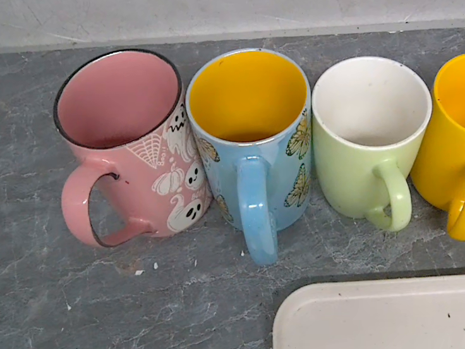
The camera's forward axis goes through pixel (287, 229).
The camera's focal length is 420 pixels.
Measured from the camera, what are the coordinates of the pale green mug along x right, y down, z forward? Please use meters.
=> (0.064, -0.081, 0.333)
